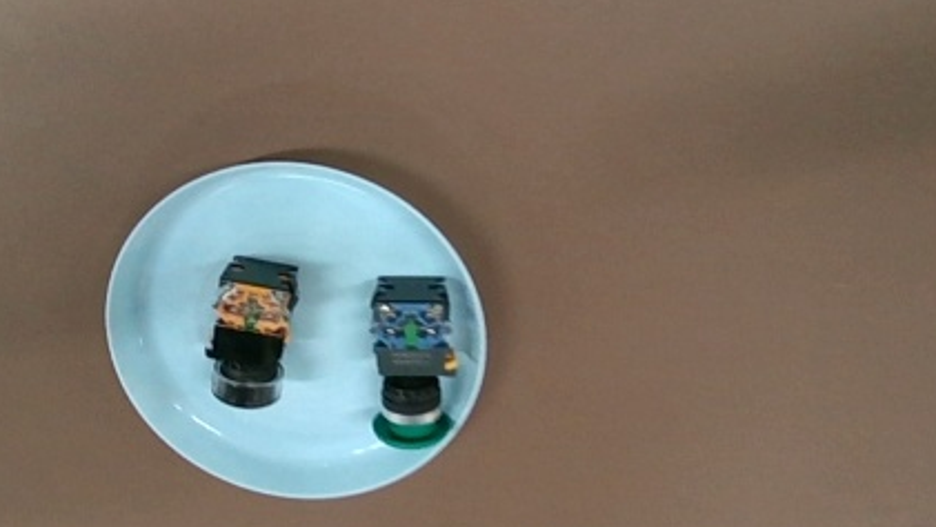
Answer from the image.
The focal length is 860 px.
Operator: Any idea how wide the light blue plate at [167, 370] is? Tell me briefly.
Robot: Roughly 18.3 cm.
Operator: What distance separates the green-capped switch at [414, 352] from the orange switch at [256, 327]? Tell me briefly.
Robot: Roughly 7.3 cm in a straight line.
